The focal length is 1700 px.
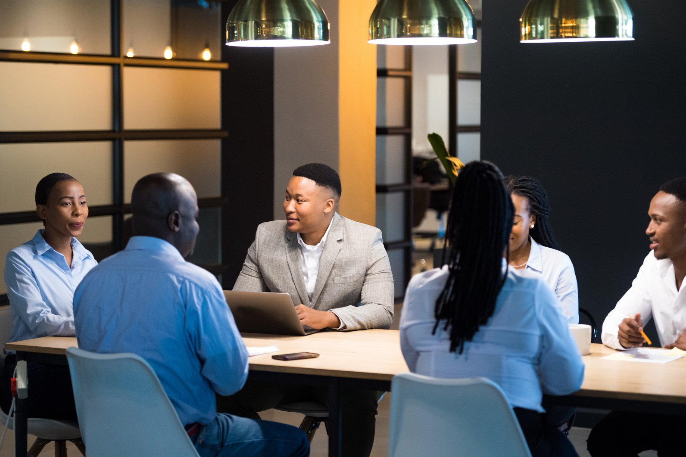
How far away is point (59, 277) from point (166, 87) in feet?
15.3

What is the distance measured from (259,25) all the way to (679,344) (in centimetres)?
176

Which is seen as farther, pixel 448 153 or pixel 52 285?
pixel 448 153

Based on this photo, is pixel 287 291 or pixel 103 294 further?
pixel 287 291

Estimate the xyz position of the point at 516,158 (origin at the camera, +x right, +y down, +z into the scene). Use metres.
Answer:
(0.91, -0.37, 8.95)

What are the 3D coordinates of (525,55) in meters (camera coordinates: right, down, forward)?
(0.95, -0.90, 8.86)

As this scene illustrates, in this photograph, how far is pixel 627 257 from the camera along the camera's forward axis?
27.8 ft

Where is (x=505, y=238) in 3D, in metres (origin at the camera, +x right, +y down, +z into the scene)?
(0.41, 0.02, 4.29)

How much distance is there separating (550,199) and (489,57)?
0.86m

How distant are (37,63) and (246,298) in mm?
4219

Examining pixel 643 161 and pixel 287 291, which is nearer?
pixel 287 291

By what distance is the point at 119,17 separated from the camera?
34.2ft

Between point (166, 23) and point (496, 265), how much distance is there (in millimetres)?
7232

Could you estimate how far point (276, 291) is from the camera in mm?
6850

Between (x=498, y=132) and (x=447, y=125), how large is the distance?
17248mm

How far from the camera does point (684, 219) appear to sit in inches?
232

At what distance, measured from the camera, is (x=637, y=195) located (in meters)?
8.38

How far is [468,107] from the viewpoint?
17.8 meters

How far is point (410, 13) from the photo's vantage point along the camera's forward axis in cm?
545

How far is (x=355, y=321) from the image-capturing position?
6.29m

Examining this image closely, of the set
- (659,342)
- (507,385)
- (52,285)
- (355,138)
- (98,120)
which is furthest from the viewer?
(355,138)

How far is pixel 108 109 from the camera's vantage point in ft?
34.5

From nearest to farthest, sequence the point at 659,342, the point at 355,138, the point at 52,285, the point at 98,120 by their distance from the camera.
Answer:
the point at 52,285 < the point at 659,342 < the point at 98,120 < the point at 355,138
